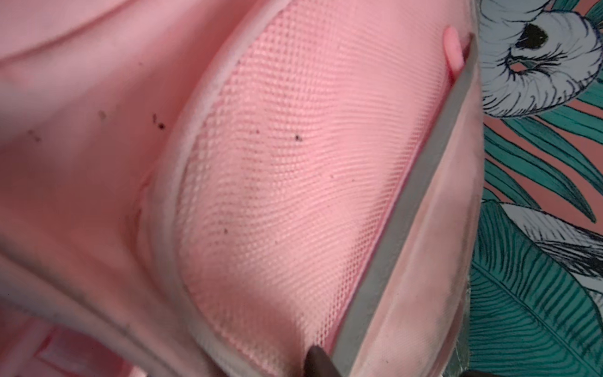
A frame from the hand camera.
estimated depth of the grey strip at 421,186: 14.7 centimetres
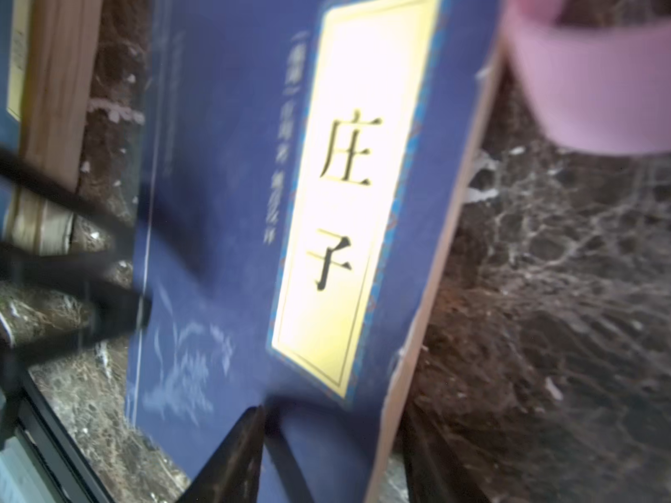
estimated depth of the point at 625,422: 7.4 centimetres
